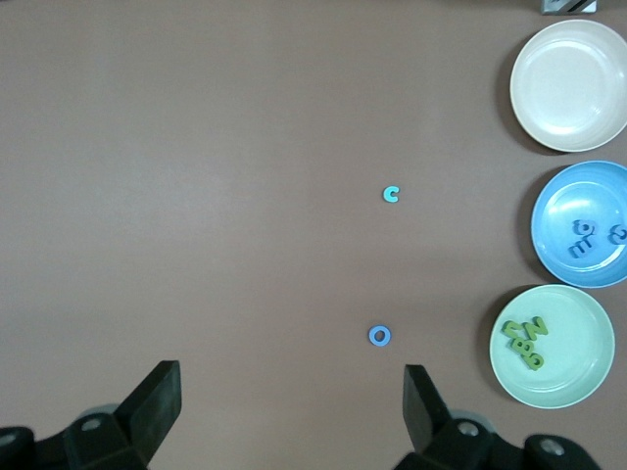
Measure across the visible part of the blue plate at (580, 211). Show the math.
Actual size ≈ 19.0 cm
Edge pixels: (578, 164), (578, 286)
Apparent size = 286 − 164 = 122 px
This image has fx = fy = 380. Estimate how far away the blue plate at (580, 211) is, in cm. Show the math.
Distance = focal length × actual size / apparent size = 380 × 19.0 / 122 = 59.2 cm
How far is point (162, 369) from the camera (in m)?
0.140
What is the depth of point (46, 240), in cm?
59.0
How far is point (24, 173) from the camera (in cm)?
58.4
